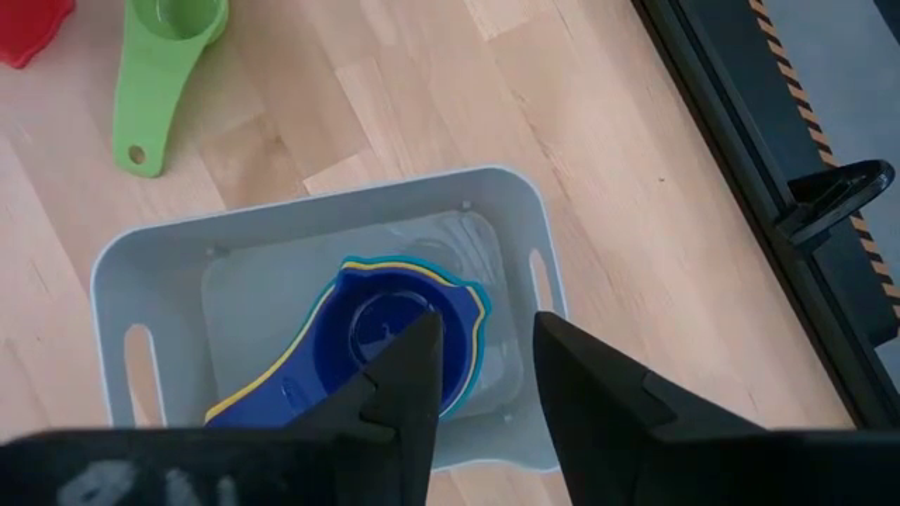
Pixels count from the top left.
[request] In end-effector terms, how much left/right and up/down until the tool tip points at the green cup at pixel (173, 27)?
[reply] Left: 6.8in and up: 3.4in.
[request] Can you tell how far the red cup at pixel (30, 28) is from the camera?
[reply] 10.2in.
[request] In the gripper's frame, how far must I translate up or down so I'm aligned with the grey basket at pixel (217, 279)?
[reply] Down: 2.0in.
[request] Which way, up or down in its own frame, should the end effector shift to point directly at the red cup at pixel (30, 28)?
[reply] Up.
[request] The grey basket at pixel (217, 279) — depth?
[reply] 10.4in.
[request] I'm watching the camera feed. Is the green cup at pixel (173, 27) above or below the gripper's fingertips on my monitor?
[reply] Above.
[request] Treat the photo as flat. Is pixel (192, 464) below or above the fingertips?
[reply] Below.
